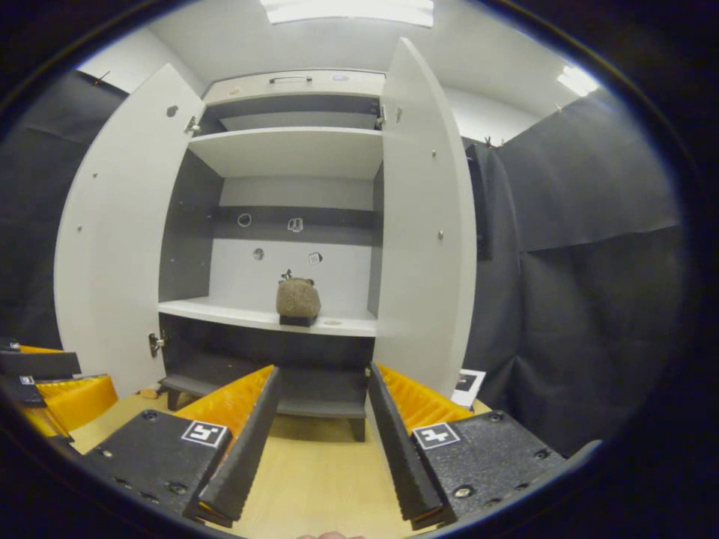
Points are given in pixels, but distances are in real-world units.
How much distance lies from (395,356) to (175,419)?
0.903ft

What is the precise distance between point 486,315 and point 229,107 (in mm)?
1289

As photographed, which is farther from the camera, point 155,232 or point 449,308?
point 155,232

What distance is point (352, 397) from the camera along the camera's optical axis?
46.2 centimetres

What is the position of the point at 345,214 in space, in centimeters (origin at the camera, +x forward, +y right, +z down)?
(68.3, -3.7, -18.2)

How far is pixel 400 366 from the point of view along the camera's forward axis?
0.271 m

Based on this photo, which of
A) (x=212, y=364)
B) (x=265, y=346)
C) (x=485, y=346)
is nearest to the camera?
(x=212, y=364)

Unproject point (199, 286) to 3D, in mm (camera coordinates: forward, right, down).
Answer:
(568, -449, 53)

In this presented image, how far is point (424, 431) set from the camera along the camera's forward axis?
0.217ft

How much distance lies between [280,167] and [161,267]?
440 millimetres

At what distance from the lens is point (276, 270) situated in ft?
2.166

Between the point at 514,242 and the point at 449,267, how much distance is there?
3.432ft

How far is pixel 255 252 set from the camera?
65.3 centimetres

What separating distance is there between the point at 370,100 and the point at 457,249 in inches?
21.95

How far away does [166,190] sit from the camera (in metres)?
0.364

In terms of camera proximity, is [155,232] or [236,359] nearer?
[155,232]

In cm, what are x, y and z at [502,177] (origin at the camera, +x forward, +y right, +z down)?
(99.7, 76.1, -53.7)

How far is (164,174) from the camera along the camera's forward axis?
34.1 centimetres

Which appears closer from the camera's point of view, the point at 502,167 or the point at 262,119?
the point at 262,119

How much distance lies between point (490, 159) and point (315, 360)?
1.342m

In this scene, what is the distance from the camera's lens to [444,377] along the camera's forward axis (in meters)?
0.167

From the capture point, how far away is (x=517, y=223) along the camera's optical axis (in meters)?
0.966

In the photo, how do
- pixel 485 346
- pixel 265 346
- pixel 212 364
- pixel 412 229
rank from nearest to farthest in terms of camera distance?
pixel 412 229
pixel 212 364
pixel 265 346
pixel 485 346
